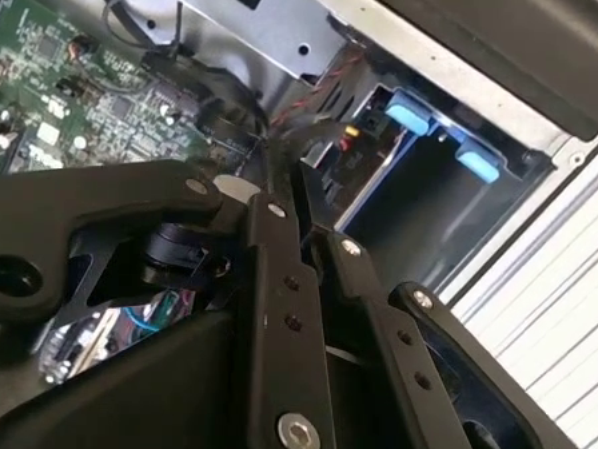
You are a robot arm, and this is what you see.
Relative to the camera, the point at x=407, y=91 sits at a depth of 19.3 centimeters.
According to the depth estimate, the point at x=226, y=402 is 7.6 centimeters from the camera.
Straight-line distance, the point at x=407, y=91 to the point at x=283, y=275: 11.9 centimeters.
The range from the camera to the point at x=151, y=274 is 10.8 centimeters.
